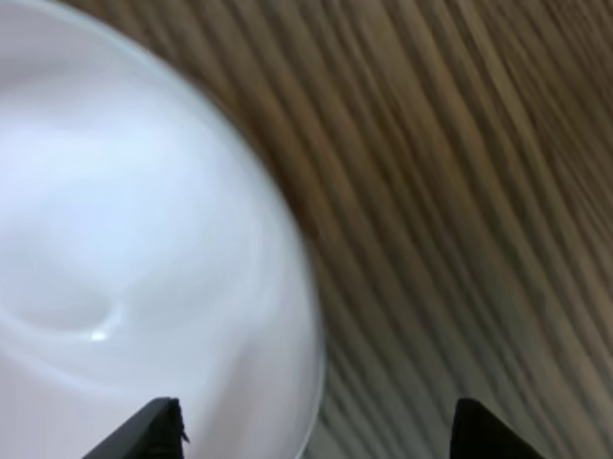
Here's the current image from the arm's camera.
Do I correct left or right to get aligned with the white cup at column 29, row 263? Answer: left
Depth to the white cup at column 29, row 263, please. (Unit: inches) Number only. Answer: 5.8
